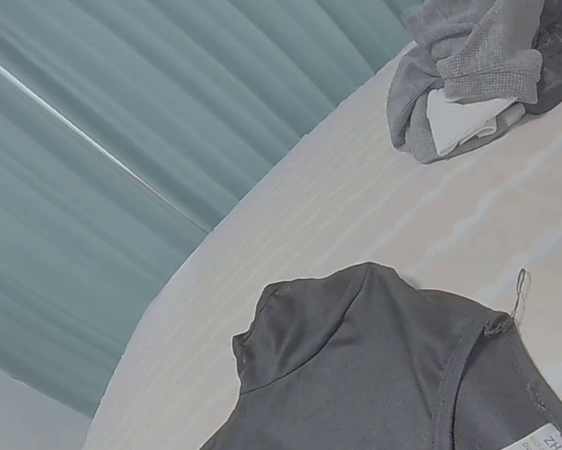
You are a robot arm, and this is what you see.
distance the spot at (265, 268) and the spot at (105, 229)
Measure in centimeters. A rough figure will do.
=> 149 cm
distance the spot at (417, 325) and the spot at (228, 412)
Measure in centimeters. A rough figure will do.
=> 24 cm
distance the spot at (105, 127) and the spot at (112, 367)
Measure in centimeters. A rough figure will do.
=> 137 cm
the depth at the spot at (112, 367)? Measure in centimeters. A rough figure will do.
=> 216 cm
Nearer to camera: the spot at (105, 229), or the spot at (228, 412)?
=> the spot at (228, 412)
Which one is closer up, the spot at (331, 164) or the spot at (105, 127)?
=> the spot at (331, 164)
